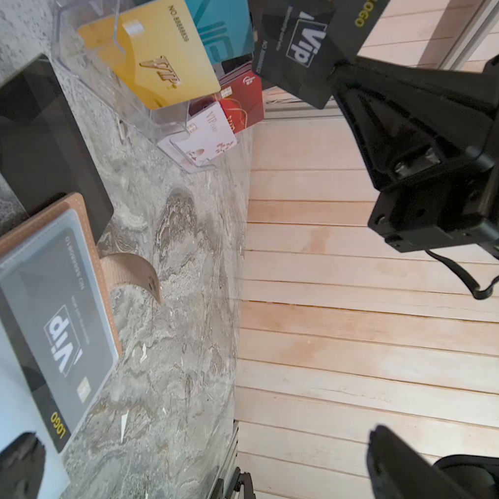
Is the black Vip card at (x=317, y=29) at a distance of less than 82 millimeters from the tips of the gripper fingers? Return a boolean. False
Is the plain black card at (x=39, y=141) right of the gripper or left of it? left
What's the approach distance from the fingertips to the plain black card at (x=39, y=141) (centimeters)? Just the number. 9.2
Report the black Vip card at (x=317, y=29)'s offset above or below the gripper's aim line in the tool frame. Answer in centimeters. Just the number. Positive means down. -10.9
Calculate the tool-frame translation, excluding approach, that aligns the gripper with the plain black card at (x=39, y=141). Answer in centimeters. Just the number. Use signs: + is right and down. (-7.0, -6.5)
